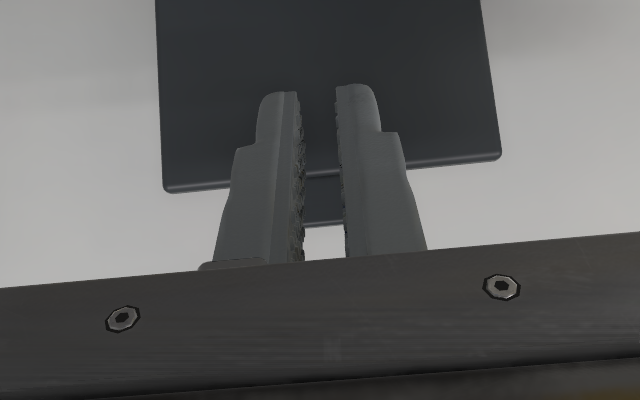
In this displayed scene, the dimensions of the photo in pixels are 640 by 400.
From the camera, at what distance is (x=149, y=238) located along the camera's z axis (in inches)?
11.83

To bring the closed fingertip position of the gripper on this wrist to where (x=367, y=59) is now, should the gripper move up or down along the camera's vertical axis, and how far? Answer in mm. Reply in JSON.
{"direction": "up", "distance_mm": 29}

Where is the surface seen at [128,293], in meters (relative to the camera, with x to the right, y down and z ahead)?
(-0.027, 0.013, 0.078)

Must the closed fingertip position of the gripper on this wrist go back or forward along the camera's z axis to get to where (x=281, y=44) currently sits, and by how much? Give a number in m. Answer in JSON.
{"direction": "forward", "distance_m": 0.048}

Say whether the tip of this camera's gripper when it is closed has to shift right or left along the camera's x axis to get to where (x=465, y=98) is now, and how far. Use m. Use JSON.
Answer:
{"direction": "right", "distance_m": 0.053}

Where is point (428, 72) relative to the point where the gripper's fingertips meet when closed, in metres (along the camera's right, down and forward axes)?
(0.040, -0.023, 0.042)

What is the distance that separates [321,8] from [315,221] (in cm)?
8.2

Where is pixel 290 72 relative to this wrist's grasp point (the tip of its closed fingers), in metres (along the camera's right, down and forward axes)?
(-0.011, -0.024, 0.046)

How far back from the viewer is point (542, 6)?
32.6cm

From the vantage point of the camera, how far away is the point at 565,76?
0.309 metres

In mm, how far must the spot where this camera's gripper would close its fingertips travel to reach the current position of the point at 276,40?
63

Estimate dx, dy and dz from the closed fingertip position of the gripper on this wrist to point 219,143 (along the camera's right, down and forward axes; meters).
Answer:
(-0.038, 0.003, 0.044)

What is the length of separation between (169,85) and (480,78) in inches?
4.62

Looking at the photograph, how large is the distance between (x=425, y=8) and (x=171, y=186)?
4.61 inches

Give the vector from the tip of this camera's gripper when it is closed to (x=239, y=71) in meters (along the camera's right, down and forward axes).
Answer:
(-0.031, -0.025, 0.047)

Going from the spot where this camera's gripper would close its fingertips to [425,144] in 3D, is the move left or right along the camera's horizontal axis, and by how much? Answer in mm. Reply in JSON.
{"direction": "right", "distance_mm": 39}

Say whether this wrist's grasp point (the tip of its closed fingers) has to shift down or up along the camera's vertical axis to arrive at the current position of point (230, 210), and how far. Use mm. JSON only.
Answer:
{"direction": "down", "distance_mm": 26}

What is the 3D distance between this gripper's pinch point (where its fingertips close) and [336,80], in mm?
49

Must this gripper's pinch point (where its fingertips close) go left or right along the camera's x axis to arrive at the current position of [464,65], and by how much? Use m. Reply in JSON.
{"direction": "right", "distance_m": 0.054}

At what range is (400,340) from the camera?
6.6 cm
